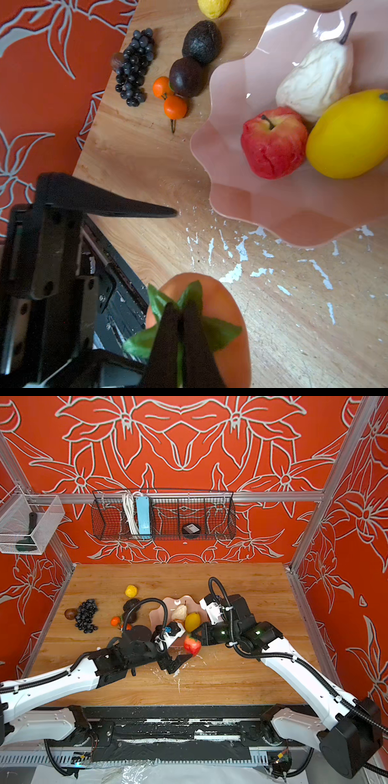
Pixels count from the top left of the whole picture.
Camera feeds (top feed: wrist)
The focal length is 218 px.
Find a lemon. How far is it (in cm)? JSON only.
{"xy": [354, 134], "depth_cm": 17.5}
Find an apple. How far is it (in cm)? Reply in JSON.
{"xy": [273, 145], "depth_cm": 22.3}
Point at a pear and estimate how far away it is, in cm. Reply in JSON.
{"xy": [317, 77], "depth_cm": 20.9}
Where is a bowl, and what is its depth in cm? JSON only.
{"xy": [297, 215], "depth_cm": 23.2}
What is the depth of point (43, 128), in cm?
62.2
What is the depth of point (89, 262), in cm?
48.9
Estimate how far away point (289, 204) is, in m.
0.247
